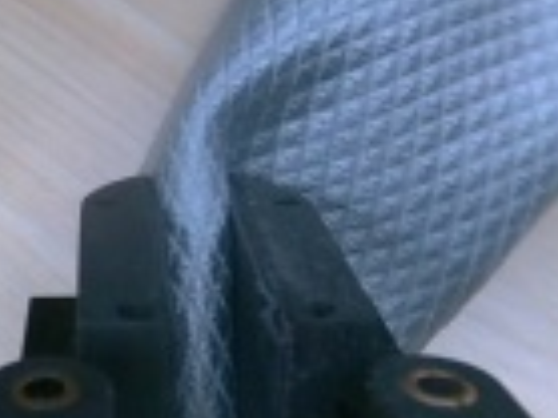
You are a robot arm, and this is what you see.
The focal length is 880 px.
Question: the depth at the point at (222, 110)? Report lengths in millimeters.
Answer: 99 mm, roughly.

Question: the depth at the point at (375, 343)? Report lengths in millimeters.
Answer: 77 mm, roughly.

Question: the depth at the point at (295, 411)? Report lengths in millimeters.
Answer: 76 mm, roughly.

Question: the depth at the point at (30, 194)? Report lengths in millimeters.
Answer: 144 mm, roughly.

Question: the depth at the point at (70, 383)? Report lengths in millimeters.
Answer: 67 mm, roughly.

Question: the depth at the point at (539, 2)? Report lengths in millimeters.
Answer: 116 mm, roughly.

